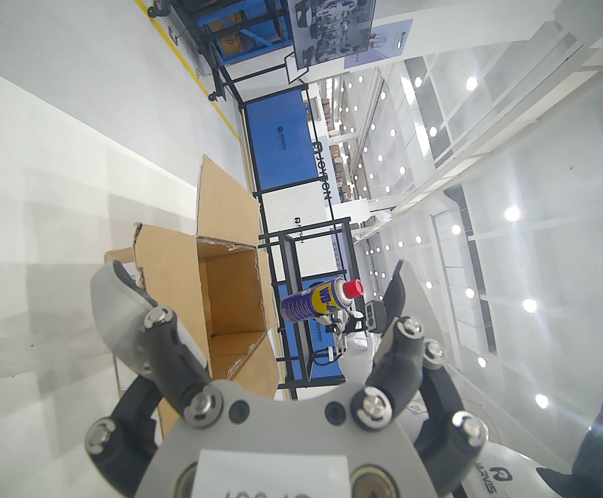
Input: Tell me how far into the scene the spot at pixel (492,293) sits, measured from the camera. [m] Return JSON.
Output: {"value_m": 3.889}
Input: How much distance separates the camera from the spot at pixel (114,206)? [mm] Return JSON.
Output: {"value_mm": 373}
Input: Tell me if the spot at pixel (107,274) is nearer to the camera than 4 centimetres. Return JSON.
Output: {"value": false}
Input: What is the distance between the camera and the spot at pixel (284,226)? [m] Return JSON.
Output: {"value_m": 3.411}
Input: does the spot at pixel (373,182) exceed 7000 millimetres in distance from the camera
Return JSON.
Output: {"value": false}
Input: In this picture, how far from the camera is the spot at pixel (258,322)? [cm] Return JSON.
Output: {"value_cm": 59.9}
